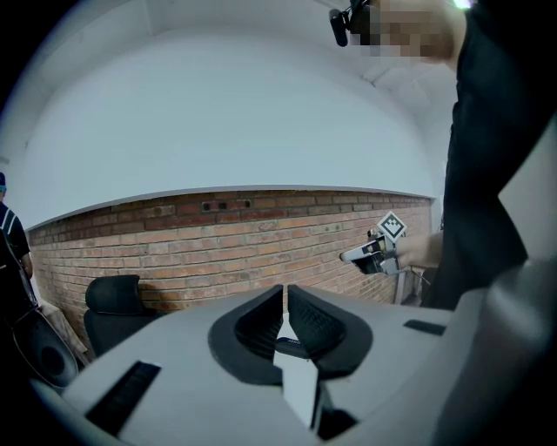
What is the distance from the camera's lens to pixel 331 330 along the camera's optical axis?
5.5 centimetres

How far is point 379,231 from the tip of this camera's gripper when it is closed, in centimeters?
32.2

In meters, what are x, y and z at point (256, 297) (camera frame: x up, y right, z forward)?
(-0.050, -0.015, 0.080)

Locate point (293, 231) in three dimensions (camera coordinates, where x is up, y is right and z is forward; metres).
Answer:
(-0.049, 0.076, 0.706)

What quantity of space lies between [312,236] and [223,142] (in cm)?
64.3

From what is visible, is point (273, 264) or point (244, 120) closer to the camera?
point (244, 120)

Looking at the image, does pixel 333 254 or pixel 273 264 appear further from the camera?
pixel 333 254

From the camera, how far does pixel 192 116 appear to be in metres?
0.415

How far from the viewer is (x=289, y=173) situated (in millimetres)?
547

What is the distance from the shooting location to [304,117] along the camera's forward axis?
0.580m

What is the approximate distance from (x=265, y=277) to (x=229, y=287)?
0.630 feet

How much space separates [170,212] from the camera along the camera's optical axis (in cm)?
51.4

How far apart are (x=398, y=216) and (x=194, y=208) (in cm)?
169.3

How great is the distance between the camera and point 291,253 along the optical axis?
697mm

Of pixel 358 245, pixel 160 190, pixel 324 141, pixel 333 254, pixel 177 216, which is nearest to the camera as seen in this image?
pixel 160 190

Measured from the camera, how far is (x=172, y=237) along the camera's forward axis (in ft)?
1.696

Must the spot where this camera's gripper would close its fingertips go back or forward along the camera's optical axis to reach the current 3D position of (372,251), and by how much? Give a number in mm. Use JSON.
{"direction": "forward", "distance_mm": 190}

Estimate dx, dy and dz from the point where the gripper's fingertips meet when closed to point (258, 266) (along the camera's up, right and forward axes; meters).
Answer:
(-0.173, -0.112, 0.531)

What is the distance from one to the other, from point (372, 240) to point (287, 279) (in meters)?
0.508

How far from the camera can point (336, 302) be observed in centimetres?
7.0

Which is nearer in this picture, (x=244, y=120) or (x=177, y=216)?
(x=244, y=120)

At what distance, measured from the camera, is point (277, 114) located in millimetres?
533

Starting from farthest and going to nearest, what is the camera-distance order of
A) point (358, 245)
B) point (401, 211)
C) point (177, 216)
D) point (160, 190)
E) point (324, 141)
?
1. point (401, 211)
2. point (358, 245)
3. point (324, 141)
4. point (177, 216)
5. point (160, 190)

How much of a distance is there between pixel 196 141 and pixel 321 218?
2.421 ft

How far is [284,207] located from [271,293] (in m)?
0.617

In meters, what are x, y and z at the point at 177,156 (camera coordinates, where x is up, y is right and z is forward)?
(0.256, -0.395, 0.405)

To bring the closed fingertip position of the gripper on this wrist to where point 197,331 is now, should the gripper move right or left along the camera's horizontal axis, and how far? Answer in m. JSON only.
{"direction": "left", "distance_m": 0.042}
